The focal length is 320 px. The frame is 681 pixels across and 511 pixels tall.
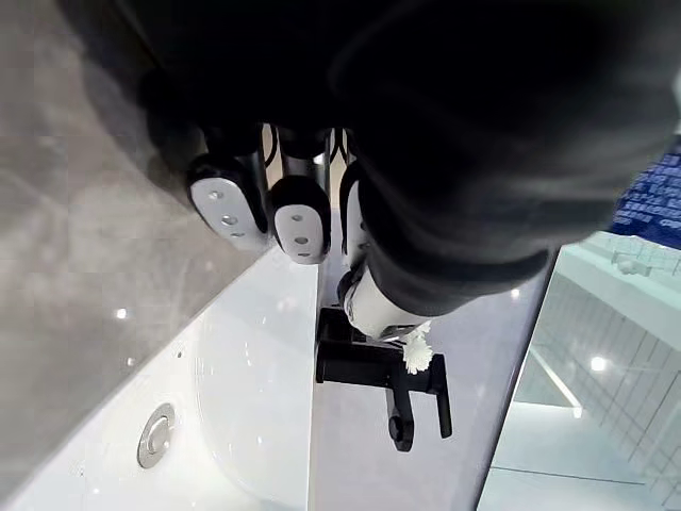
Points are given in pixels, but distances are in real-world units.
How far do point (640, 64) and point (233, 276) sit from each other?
14.6cm

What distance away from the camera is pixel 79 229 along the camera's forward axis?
7.2 centimetres

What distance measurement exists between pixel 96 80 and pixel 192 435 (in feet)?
1.109

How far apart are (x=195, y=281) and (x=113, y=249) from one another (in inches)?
1.54

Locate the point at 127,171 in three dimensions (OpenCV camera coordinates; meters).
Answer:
(-0.056, -0.025, 0.080)

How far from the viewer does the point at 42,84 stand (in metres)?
0.057

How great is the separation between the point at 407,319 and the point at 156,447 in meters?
0.275

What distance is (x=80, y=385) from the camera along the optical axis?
0.082m

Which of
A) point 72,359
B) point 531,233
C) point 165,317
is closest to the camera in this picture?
point 531,233

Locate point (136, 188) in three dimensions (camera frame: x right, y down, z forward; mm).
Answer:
(-56, -21, 84)

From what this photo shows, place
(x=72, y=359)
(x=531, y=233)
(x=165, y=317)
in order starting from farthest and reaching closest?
(x=165, y=317) > (x=72, y=359) > (x=531, y=233)

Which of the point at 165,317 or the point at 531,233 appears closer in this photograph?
the point at 531,233

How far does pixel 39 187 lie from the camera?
62mm

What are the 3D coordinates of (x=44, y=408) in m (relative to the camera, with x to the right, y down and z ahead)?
(-0.071, 0.032, 0.074)

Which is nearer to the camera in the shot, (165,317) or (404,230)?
(404,230)

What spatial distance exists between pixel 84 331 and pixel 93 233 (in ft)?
0.080

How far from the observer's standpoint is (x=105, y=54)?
0.066m

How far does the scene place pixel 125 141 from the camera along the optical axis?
77 mm

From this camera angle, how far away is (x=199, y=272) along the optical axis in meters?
0.121

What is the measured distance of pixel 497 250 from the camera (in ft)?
0.198

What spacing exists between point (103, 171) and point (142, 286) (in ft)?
0.112

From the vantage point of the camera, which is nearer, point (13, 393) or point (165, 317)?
point (13, 393)

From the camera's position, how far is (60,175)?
6.5 centimetres
